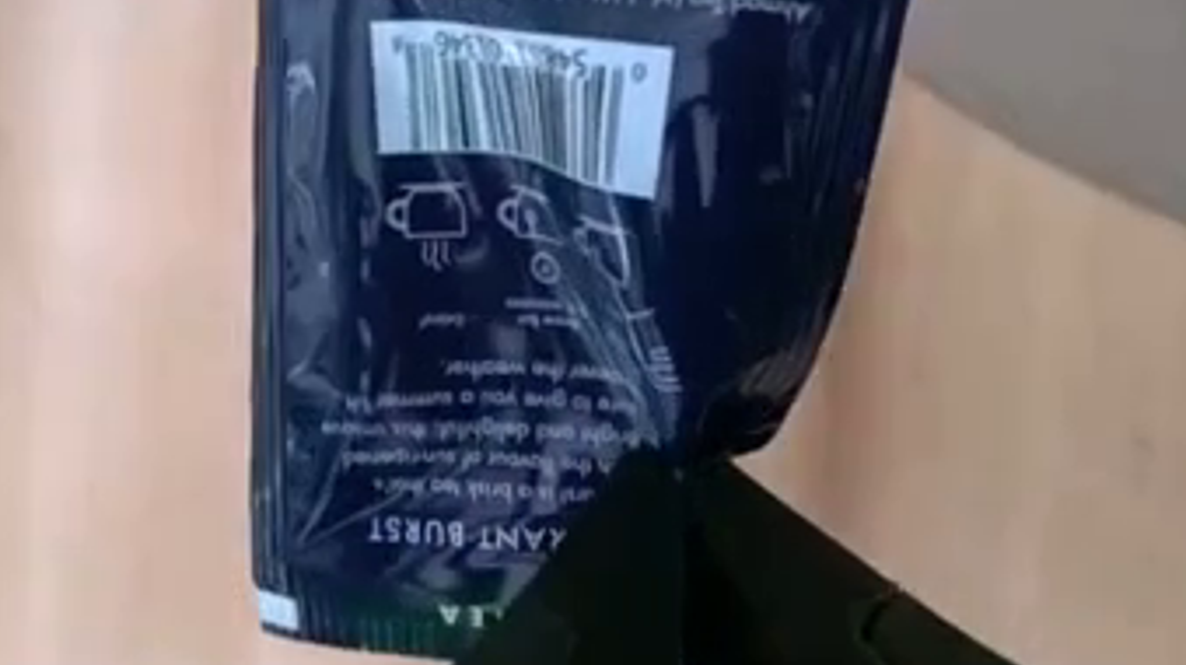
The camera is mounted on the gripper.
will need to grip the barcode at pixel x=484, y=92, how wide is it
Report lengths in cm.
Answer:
Roughly 1.1 cm.
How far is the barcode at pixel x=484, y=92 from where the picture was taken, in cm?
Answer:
Estimated at 10.3 cm.
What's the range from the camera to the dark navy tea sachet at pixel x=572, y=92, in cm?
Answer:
About 9.9 cm from the camera.
